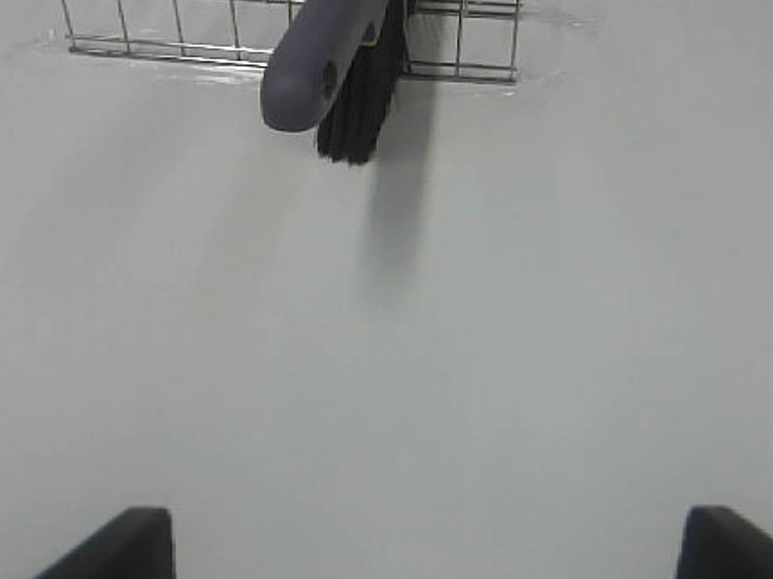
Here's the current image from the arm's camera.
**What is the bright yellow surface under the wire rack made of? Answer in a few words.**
The surface is pale grey, not yellow.

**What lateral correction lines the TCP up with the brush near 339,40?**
left 3.1 cm

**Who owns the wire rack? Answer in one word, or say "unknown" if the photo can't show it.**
Unknown

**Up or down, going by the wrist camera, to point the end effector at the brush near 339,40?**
up

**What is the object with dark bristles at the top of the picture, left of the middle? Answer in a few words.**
A brush with a dark handle

